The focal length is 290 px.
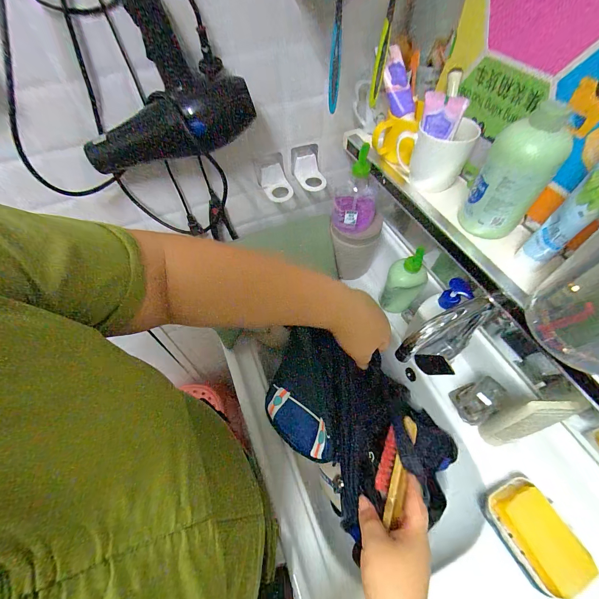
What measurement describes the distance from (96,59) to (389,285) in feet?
1.842

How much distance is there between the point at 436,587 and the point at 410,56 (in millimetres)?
802

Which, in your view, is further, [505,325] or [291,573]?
[505,325]

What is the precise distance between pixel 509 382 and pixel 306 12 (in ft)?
2.077

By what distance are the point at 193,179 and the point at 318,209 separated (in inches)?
11.80

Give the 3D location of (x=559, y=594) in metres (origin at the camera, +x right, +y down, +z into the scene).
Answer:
(0.339, 0.386, 0.381)

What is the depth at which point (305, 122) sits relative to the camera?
0.528 meters

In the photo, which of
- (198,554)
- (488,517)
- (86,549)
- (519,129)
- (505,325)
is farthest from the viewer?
(505,325)

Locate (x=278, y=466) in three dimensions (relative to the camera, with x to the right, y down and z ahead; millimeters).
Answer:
(-35, 286, 499)

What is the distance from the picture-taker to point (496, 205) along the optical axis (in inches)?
13.56

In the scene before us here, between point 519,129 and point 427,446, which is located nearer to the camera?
point 519,129

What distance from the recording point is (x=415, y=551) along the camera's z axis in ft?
0.913

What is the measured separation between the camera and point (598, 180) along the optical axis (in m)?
0.272

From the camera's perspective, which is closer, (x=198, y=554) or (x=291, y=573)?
(x=198, y=554)

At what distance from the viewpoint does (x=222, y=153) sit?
0.512 metres

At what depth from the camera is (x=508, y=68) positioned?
0.342m

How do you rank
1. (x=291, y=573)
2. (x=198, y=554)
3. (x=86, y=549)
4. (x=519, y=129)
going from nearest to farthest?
1. (x=86, y=549)
2. (x=198, y=554)
3. (x=519, y=129)
4. (x=291, y=573)

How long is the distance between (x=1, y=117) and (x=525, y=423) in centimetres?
76.7

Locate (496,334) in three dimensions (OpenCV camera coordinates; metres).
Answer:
(0.380, 0.068, 0.564)

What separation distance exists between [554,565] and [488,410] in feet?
0.649

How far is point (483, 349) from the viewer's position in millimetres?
525

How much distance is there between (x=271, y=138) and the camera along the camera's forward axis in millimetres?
538

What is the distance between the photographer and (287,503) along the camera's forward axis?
46.2 centimetres
